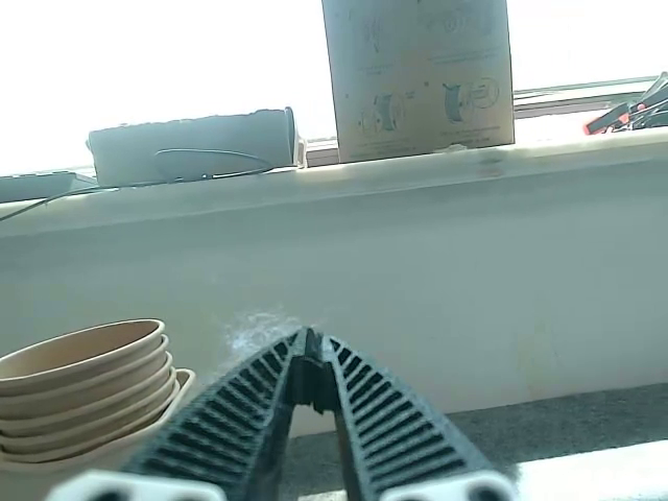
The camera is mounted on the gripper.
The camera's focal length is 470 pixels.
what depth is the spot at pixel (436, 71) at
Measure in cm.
49.2 centimeters
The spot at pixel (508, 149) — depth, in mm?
454 millimeters
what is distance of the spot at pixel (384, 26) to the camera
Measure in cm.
48.4 centimeters
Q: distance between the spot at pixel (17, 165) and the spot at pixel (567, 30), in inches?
37.9 inches
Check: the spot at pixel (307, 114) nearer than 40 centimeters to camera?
nope
